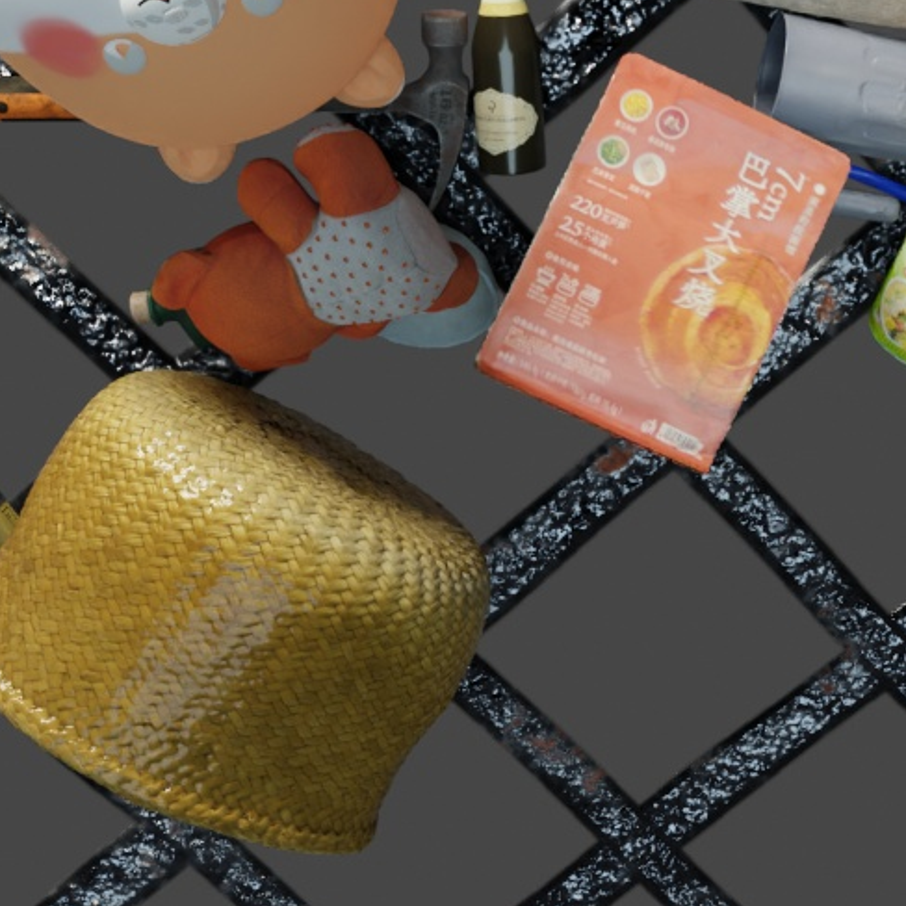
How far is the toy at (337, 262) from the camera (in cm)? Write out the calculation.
Edge pixels: (131, 297), (501, 297)
Physical size ~ 22.9 cm
Apparent size = 501 - 131 = 370 px
Focal length ~ 1700 px
Distance = focal length * physical size / apparent size = 1700 * 22.9 / 370 = 105.2 cm
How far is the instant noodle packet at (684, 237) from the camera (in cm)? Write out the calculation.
Edge pixels: (740, 101), (586, 422)
Physical size ~ 22.5 cm
Apparent size = sqrt((740 - 586)**2 + (422 - 101)**2) = 356 px
Distance = focal length * physical size / apparent size = 1700 * 22.5 / 356 = 107.4 cm
